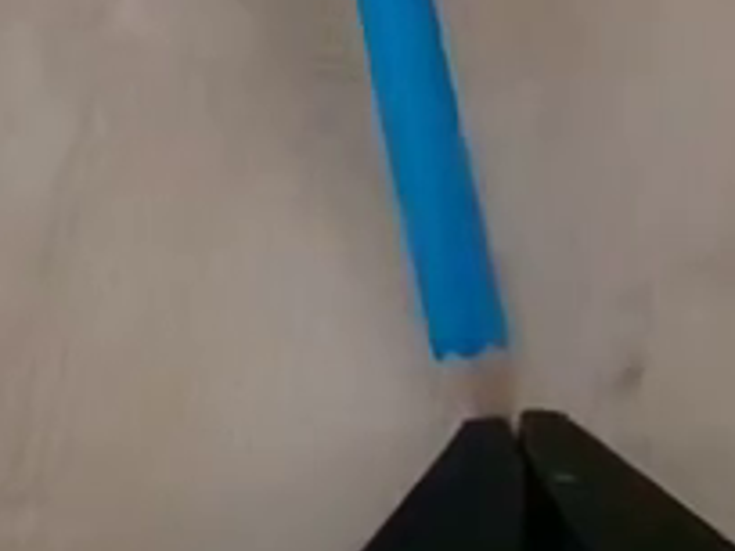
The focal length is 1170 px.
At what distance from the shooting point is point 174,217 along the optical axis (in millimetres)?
117

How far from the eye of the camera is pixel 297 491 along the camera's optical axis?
11.0cm

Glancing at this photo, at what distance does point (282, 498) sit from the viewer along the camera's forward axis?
0.110 meters

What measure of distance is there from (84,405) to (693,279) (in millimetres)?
60

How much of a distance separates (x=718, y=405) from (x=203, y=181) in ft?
0.177

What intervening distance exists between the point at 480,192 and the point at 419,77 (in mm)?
14

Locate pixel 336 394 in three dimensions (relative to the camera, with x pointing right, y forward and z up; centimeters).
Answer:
(-0.3, 11.2, -1.1)

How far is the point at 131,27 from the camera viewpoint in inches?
4.81

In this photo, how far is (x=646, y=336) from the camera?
0.356 ft

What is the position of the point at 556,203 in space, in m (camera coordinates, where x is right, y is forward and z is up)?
(0.018, 0.113, 0.007)

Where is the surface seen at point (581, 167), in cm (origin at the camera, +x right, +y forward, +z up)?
(2.1, 11.4, 1.1)

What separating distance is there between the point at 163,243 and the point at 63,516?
0.028m

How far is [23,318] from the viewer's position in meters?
0.117

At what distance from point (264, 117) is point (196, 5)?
15 millimetres

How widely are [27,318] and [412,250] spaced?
0.130ft

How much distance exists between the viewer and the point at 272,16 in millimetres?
121

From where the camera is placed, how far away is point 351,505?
10.9cm

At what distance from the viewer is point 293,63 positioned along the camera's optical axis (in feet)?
0.392
